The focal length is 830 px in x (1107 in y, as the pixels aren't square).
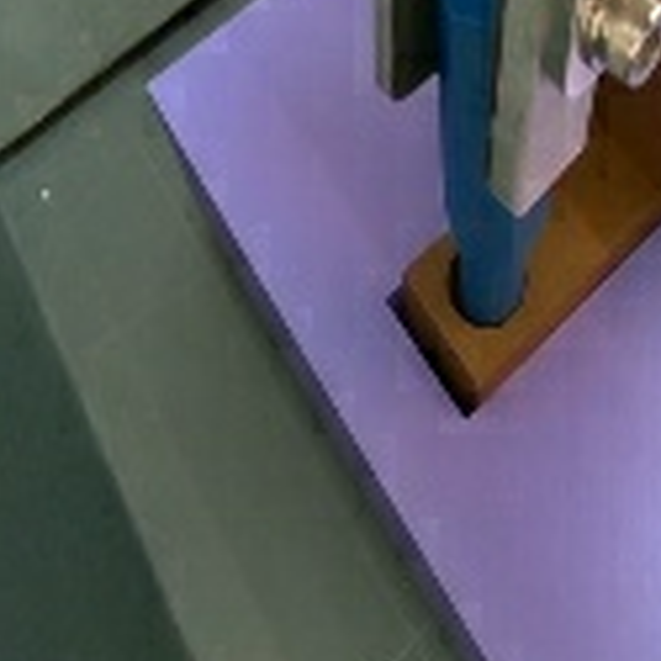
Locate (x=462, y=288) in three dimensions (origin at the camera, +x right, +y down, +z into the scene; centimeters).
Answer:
(3.1, -0.7, 19.1)

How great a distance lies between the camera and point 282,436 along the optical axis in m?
0.267

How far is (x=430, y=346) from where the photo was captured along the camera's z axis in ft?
0.682

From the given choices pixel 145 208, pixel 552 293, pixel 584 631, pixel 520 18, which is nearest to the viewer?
pixel 520 18

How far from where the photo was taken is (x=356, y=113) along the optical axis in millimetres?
242

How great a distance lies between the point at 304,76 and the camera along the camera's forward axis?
9.89 inches

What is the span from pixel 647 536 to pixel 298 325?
0.310 ft

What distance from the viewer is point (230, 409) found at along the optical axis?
0.274 metres

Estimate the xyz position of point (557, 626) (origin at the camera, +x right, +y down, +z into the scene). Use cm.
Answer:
(4.9, 4.8, 17.6)

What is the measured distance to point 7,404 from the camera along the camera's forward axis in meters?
0.251

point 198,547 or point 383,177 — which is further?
point 198,547

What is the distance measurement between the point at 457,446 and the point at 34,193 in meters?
0.205

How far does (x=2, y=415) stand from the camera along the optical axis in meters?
0.246

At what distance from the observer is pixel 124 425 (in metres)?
0.282

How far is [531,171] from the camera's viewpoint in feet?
0.436

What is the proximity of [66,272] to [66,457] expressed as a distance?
7.0 centimetres

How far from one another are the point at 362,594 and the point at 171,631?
2.17 inches

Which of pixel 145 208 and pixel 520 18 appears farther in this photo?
pixel 145 208

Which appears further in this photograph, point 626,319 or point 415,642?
point 415,642

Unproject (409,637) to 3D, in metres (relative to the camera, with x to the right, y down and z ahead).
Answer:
(0.023, 0.064, 0.234)

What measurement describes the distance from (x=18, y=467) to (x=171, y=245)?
0.298ft

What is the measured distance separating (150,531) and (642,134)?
17.0cm

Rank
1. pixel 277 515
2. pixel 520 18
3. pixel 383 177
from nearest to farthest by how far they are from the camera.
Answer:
pixel 520 18, pixel 383 177, pixel 277 515
